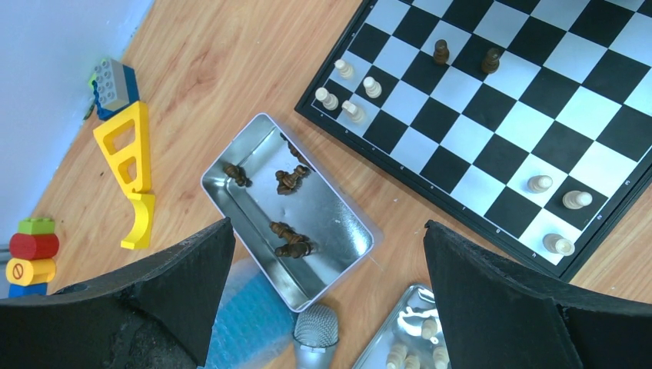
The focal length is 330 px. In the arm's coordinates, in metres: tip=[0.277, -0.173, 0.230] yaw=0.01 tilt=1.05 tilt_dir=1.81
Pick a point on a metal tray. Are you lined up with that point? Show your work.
Metal tray: at (327, 204)
Spot straight below the gripper: (404, 226)
Gap right in the image ≈ -0.086 m
Gap up in the image ≈ 0.024 m
Image right, in the arm's axes = (cos(yaw), sin(yaw)) = (cos(0.01), sin(0.01)) = (1.000, 0.010)
Image up, in the arm's axes = (-sin(yaw), cos(yaw)) = (-0.010, 1.000)
Move = gap right × image right + gap up × image up = -0.086 × (1.000, 0.010) + 0.024 × (-0.010, 1.000) = (-0.086, 0.023) m
Goal = tip + move = (0.277, -0.173) + (-0.086, 0.023) = (0.191, -0.150) m
Length of the move = √((-0.086)² + 0.023²) = 0.089 m
Lined up (within 0.02 m)? 0.089 ≥ 0.02, so no
